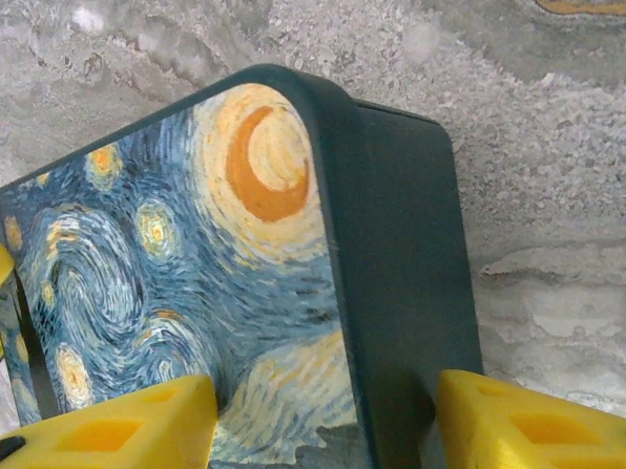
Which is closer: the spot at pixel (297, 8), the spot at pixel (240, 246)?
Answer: spot at pixel (240, 246)
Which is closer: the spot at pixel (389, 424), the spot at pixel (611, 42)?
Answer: spot at pixel (389, 424)
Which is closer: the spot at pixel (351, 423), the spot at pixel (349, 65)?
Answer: spot at pixel (351, 423)
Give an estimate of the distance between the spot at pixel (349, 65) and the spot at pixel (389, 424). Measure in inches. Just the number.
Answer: 4.6
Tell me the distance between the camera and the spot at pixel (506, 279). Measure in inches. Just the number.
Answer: 4.8
